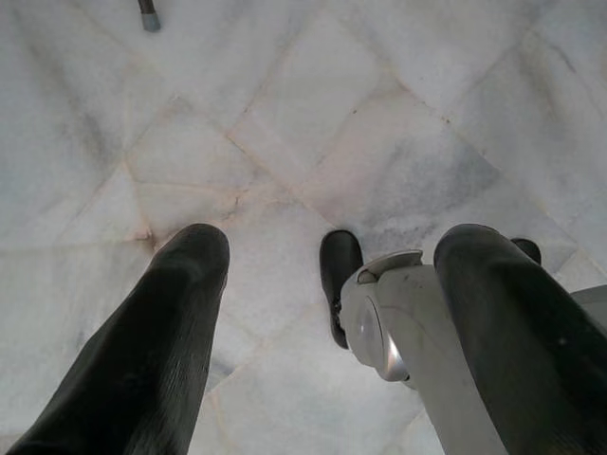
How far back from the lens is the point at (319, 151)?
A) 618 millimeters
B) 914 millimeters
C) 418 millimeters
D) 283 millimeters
A
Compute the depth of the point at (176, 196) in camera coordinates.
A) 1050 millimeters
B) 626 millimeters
B
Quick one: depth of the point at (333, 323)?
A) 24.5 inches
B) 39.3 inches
A
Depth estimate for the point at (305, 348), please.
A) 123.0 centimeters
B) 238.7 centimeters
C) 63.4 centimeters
C
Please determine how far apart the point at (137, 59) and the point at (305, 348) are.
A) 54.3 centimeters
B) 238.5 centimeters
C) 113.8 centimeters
A
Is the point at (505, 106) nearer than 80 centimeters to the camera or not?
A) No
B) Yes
B
